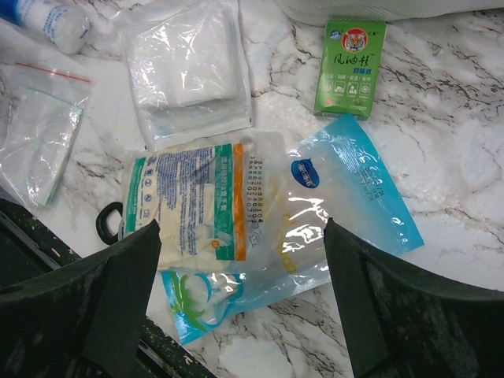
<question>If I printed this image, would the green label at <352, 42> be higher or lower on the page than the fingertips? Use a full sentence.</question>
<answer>The green label at <352, 42> is higher in the image.</answer>
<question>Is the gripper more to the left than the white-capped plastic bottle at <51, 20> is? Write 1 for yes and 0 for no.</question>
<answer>0</answer>
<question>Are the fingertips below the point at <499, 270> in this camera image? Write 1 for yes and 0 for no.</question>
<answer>0.</answer>
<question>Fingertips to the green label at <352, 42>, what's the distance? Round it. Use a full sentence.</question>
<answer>The green label at <352, 42> sits 5 inches from the gripper's fingertips.</answer>
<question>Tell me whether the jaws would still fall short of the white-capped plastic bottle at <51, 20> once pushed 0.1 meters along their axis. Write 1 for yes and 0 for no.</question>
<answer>1</answer>
